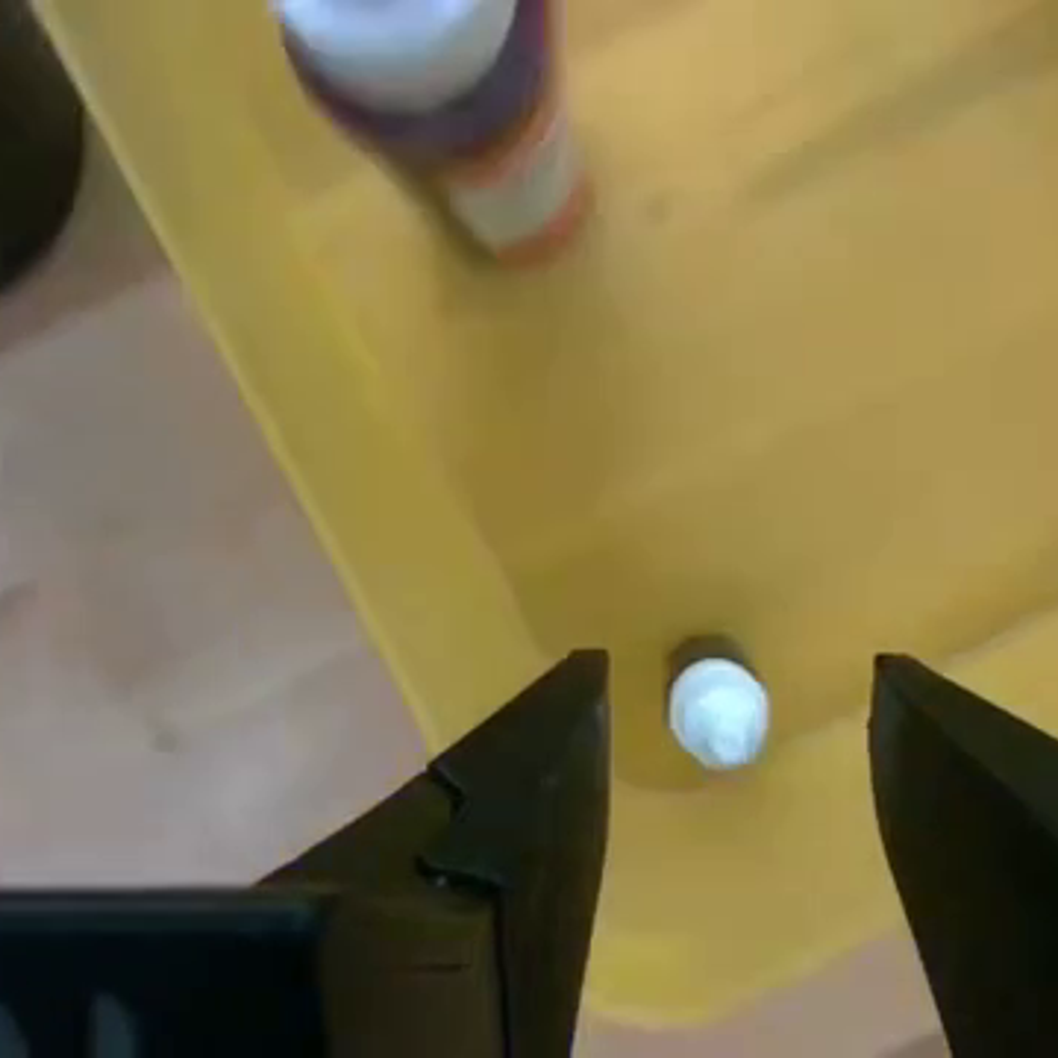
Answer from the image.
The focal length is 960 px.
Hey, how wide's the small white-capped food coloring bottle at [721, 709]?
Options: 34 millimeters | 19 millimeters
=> 19 millimeters
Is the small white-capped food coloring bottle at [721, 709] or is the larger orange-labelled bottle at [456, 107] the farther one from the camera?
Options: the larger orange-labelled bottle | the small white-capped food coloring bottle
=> the small white-capped food coloring bottle
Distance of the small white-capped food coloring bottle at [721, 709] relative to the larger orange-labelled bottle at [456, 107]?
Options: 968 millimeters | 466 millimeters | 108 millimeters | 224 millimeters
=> 108 millimeters
